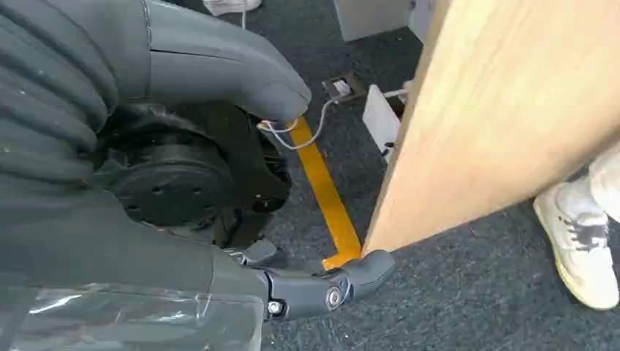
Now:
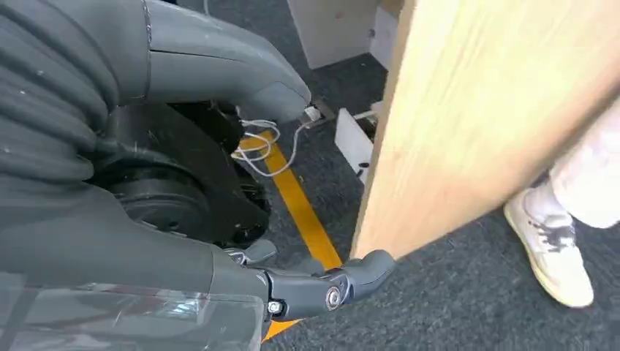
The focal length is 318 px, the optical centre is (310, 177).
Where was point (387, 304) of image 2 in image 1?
[400, 285]
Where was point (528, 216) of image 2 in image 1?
[559, 211]
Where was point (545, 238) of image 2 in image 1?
[574, 236]
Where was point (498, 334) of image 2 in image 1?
[510, 326]
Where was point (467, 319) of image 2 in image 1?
[480, 307]
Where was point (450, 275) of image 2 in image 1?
[467, 263]
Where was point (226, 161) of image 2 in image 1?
[251, 132]
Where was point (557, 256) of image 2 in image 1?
[585, 255]
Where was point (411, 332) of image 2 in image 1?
[422, 314]
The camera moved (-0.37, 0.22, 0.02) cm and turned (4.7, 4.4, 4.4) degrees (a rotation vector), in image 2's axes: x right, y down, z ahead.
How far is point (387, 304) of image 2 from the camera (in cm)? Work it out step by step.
Match in image 1: (400, 285)
Lens distortion: small
With the camera's turn undone = (400, 285) rotated by (-4.7, -4.4, -4.4) degrees = (386, 306)
Parallax in y = 306 - 304 = 2 px, too small to triangulate
Depth by eye ~ 74.0 cm
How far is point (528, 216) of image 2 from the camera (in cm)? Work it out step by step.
Match in image 1: (559, 211)
Lens distortion: small
With the camera's turn undone = (559, 211) rotated by (-4.7, -4.4, -4.4) degrees = (527, 218)
Parallax in y = 218 - 216 = 2 px, too small to triangulate
Depth by eye ~ 79.4 cm
